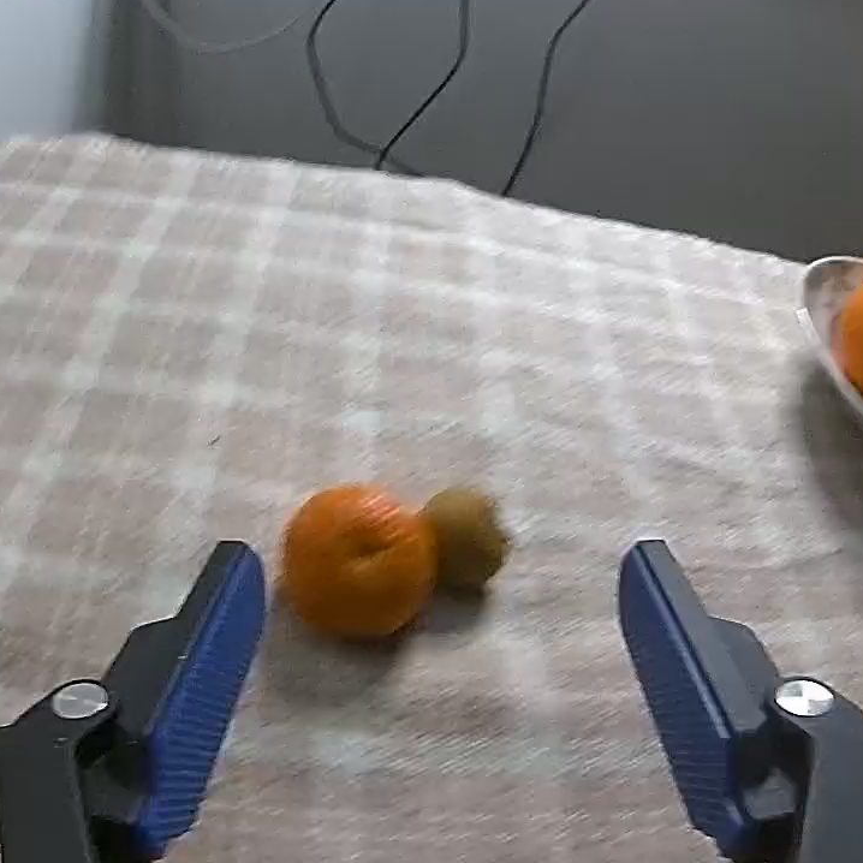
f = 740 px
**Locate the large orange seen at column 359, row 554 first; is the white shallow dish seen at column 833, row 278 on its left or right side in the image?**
right

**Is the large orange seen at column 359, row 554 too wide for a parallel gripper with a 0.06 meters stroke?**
no

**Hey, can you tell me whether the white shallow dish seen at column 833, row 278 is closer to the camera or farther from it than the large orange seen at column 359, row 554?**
farther

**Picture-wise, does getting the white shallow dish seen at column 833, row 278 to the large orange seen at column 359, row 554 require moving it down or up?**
down

